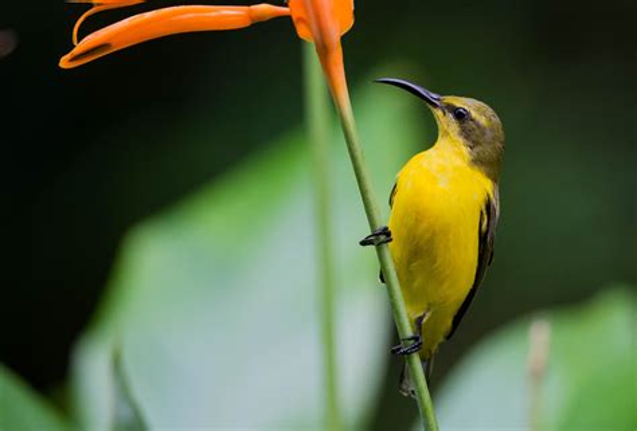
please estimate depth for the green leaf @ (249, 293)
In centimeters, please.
81.7
